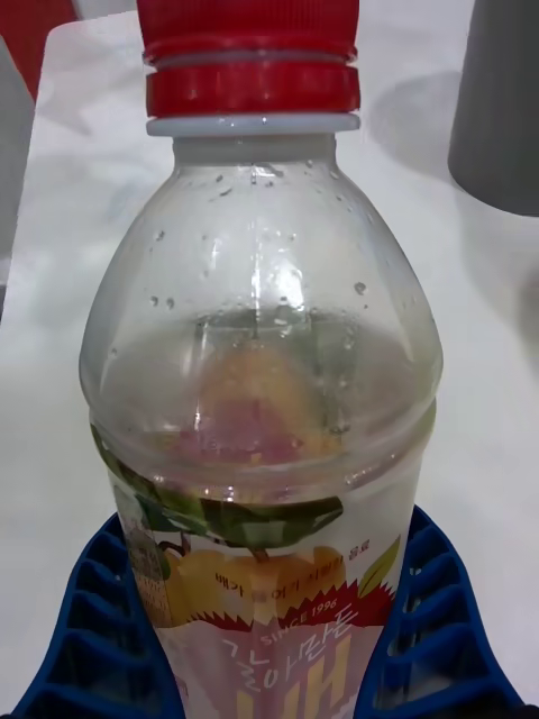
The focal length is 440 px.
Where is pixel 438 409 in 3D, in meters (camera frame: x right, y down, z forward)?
(0.114, 0.030, 0.288)

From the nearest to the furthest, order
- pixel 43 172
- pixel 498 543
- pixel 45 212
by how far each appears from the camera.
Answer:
pixel 498 543, pixel 45 212, pixel 43 172

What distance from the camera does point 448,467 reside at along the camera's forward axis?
266 mm

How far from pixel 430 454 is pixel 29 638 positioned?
0.813 feet

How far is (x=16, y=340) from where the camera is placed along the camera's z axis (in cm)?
35.0

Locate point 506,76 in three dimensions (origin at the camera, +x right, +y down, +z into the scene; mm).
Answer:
(172, -204, 310)

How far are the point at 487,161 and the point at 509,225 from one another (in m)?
0.057

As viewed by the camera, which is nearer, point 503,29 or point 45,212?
point 503,29

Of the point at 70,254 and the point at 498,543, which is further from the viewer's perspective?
the point at 70,254

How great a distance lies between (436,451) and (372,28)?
0.619 metres

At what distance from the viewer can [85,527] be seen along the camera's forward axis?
0.263 metres

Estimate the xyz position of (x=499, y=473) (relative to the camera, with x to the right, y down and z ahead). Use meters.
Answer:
(0.140, 0.066, 0.261)

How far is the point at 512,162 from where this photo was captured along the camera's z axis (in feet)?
1.148

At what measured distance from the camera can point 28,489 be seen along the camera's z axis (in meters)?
0.279

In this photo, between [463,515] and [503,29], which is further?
[503,29]

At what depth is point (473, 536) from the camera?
243 mm

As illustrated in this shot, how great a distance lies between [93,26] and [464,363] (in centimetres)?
78.9

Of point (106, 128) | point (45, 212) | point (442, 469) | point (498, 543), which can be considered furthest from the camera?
point (106, 128)

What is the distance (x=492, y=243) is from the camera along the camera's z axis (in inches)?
14.42

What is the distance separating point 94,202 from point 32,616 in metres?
0.369

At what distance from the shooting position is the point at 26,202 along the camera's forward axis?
45.7 cm

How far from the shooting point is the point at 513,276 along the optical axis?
1.129ft

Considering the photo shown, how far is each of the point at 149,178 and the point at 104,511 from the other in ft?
1.130
